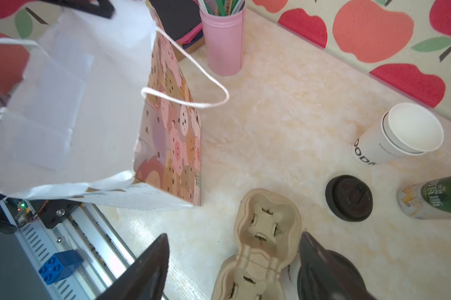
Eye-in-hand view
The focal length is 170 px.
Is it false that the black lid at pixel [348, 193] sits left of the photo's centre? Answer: yes
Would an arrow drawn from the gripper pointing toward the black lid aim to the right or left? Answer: right
